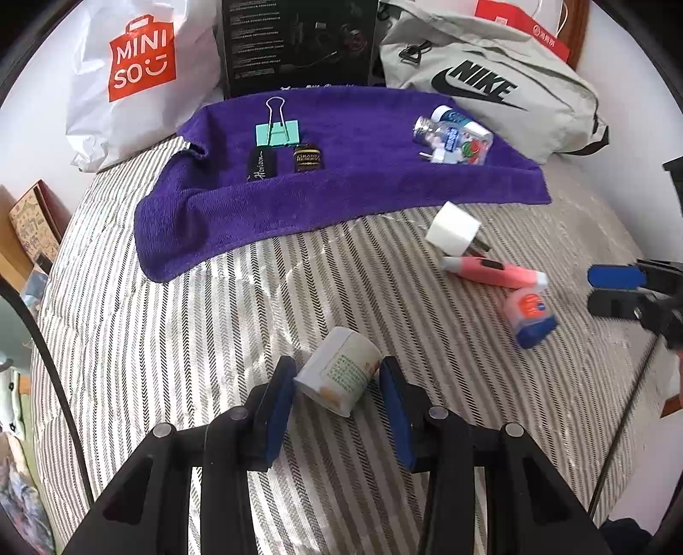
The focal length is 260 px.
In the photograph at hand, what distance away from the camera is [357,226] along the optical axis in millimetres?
177

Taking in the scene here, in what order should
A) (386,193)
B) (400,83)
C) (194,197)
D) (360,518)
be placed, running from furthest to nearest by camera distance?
(400,83) > (386,193) > (194,197) > (360,518)

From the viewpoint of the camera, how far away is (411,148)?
0.233m

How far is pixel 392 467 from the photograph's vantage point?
10.3 cm

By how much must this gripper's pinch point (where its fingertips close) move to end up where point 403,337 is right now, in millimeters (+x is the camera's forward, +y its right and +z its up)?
(8, 36, 13)

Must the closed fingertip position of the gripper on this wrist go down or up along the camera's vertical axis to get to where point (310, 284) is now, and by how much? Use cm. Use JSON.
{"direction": "up", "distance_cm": 4.2}

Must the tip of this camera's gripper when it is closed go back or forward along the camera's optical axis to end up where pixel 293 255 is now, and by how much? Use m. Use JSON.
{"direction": "forward", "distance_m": 0.031}

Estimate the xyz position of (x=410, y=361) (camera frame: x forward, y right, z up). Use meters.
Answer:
(0.132, 0.038, -0.035)

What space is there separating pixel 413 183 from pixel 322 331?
0.120 meters

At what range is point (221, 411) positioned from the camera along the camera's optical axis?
0.113 metres

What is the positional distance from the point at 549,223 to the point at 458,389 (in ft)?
0.727

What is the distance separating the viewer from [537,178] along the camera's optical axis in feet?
0.621

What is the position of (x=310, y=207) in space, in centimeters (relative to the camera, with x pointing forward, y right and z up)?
(15.8, -1.7, 5.6)

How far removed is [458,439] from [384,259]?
0.393ft

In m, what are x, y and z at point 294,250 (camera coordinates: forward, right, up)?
(0.163, -0.027, 0.029)

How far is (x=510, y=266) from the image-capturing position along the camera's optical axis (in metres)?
0.150

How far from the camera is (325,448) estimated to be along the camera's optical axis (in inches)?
4.23

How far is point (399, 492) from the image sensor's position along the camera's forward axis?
9.7cm

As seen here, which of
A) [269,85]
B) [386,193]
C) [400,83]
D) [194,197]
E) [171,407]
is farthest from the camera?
[400,83]

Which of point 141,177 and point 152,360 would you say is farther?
point 141,177

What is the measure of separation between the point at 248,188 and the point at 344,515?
0.182m

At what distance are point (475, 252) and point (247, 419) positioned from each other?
0.166 metres

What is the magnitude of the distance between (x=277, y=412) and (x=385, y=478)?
6.5 centimetres

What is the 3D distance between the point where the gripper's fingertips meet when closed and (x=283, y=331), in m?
0.034

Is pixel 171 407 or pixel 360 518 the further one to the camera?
pixel 171 407

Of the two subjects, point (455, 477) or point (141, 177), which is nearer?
point (455, 477)

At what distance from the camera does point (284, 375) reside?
10.2 cm
